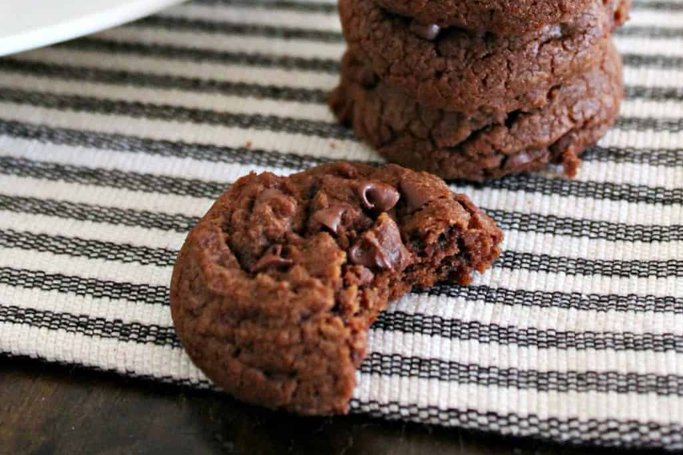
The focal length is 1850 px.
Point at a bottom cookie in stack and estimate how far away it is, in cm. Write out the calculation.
Pixel: (484, 128)
Edges: (340, 120), (614, 120)
Size in the image = 614 - 340 = 274 px
Actual size ≈ 5.9 cm
Distance from the camera = focal length * actual size / size in the image = 1850 * 5.9 / 274 = 39.8 cm
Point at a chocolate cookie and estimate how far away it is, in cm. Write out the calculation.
Pixel: (314, 276)
Edges: (182, 343), (464, 197)
Size in the image = sqrt((464 - 182)^2 + (343 - 197)^2) = 318 px
Actual size ≈ 6.1 cm
Distance from the camera = focal length * actual size / size in the image = 1850 * 6.1 / 318 = 35.5 cm
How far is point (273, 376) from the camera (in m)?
0.345
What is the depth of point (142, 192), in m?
0.400
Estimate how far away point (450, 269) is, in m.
0.373
